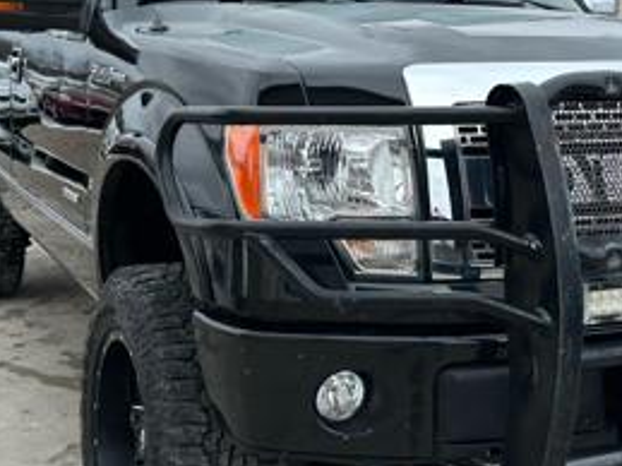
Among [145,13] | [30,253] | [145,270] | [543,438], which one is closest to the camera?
[543,438]

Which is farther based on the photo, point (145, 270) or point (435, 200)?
point (145, 270)

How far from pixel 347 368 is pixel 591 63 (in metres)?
0.81

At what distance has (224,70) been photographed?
2.29 meters

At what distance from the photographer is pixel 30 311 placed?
5.72 metres

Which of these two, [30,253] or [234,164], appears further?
[30,253]

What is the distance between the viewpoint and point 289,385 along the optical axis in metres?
2.07

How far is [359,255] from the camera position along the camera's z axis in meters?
2.08

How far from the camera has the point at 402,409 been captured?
206cm

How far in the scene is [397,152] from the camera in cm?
209

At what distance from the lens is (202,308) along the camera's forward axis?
2.22 metres

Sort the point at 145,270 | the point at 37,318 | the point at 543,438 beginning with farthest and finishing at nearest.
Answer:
the point at 37,318
the point at 145,270
the point at 543,438

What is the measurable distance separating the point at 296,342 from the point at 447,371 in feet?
0.91

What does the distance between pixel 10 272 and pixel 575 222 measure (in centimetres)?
431

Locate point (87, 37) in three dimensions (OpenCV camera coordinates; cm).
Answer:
(-63, -56, 324)

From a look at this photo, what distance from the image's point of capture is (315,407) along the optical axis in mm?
2087

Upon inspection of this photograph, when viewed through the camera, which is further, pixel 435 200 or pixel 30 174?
pixel 30 174

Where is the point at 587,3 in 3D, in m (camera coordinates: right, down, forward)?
(0.94, -0.78, 3.73)

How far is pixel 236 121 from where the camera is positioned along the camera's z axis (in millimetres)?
2004

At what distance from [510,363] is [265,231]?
50cm

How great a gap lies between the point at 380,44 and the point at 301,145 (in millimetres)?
364

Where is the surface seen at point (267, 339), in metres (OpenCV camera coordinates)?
(-0.08, 0.19, 2.06)

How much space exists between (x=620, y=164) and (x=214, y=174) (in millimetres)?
777
